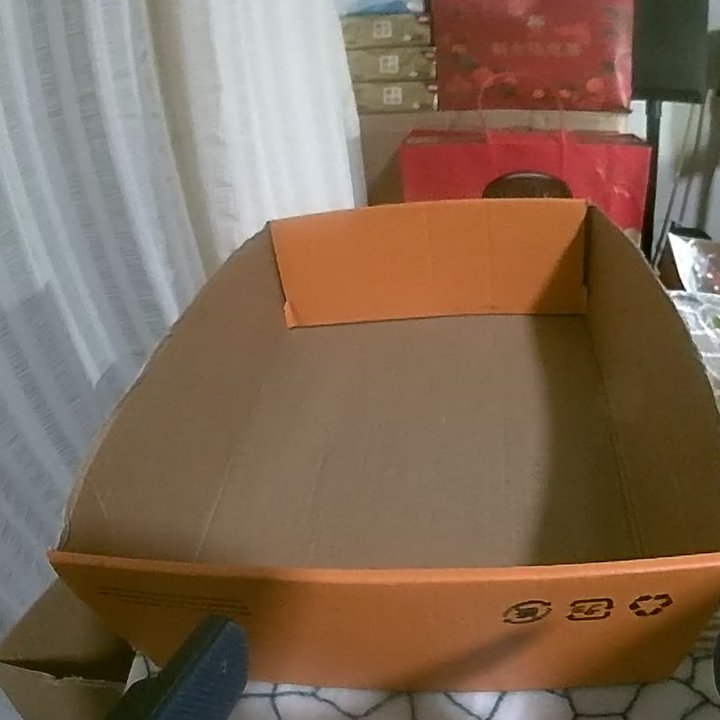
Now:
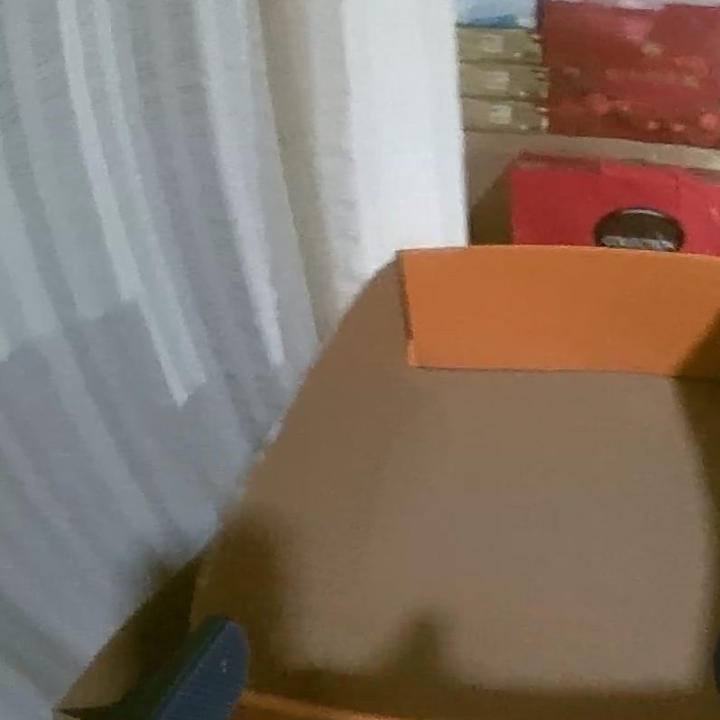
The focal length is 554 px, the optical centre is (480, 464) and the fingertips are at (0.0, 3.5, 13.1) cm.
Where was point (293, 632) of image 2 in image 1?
[156, 552]
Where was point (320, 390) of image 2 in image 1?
[184, 344]
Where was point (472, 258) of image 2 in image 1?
[335, 222]
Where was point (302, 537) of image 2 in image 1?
[168, 474]
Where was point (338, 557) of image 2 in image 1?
[207, 488]
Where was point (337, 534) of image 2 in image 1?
[205, 468]
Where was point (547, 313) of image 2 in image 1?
[404, 266]
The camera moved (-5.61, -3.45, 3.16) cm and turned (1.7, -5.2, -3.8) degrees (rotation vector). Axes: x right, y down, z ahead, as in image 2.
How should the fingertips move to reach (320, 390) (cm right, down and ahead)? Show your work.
Same point in image 1: (184, 344)
Lens distortion: too large to triangulate
Depth ≈ 25.5 cm
Right of the camera ≈ -7.6 cm
Down from the camera ≈ -3.5 cm
From the fingertips = (right, down, depth) − fingertips = (-7.6, -3.5, 25.5) − (0.0, 3.5, 13.1) = (-7.6, -7.0, 12.4) cm
If I closed now, would that point be between the fingertips? no
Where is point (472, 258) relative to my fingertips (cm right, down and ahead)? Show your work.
Same point in image 1: (335, 222)
Lens distortion: too large to triangulate
Depth ≈ 33.7 cm
Right of the camera ≈ -0.5 cm
Down from the camera ≈ -13.2 cm
From the fingertips = (right, down, depth) − fingertips = (-0.5, -13.2, 33.7) − (0.0, 3.5, 13.1) = (-0.5, -16.7, 20.6) cm
If I closed now, would that point be between the fingertips? no
